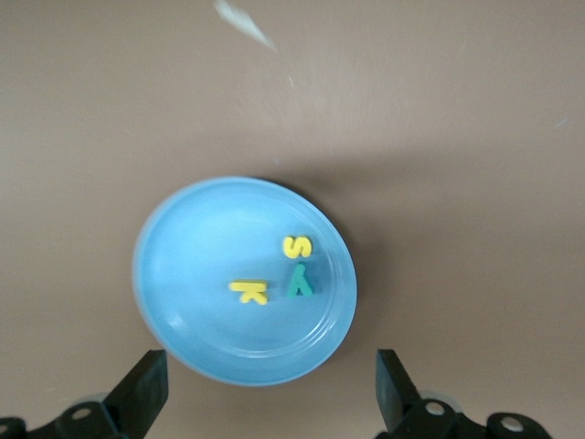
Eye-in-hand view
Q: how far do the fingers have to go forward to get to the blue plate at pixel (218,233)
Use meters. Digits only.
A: 0.158
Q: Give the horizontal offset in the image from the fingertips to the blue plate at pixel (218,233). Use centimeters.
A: 5.9 to the left
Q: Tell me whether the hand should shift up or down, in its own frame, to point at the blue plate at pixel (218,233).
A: up
